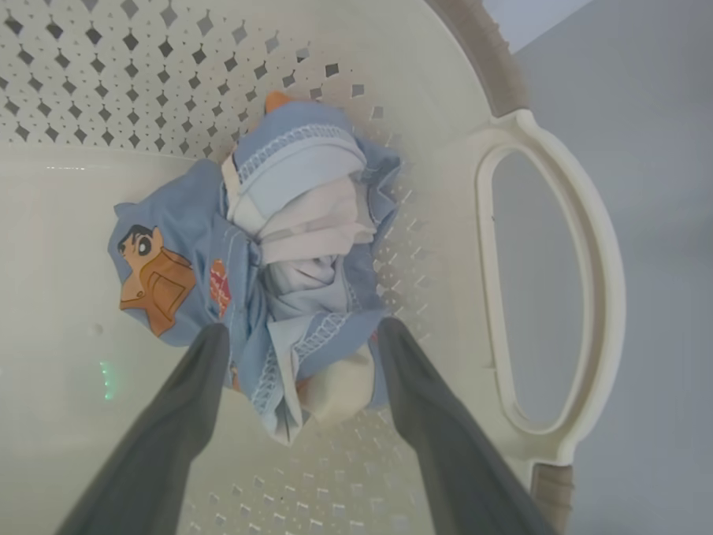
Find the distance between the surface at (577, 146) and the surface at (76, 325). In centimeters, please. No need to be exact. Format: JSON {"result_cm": 41}
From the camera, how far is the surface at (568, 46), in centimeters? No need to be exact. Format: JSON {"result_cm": 39}
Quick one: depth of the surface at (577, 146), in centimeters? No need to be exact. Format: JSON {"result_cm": 37}
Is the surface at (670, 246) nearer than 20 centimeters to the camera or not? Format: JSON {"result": false}
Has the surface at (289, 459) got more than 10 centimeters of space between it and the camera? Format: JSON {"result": true}
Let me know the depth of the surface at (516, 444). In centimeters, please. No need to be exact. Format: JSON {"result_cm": 15}
